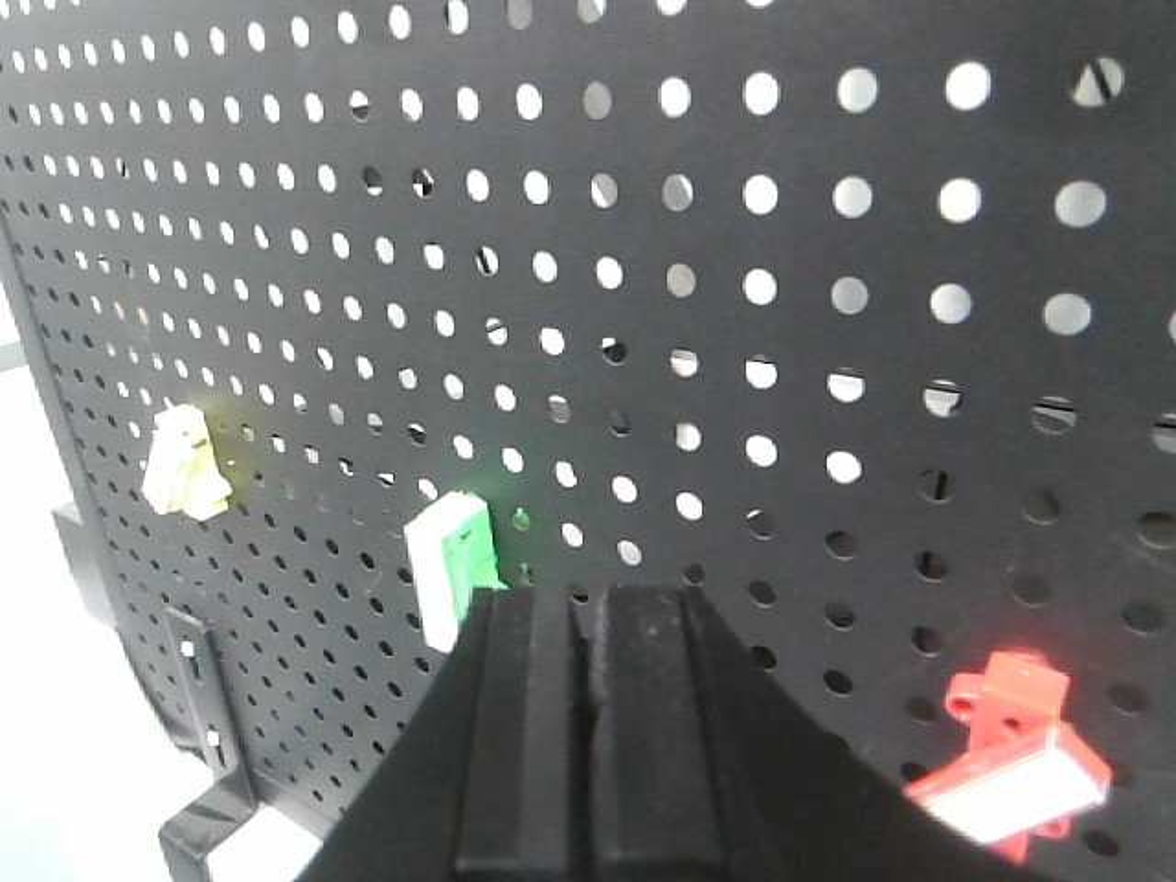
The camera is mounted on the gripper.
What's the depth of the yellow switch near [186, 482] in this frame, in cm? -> 28.5 centimetres
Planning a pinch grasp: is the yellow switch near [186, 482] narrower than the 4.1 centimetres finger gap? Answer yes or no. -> yes
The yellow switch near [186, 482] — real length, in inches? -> 1.4 inches
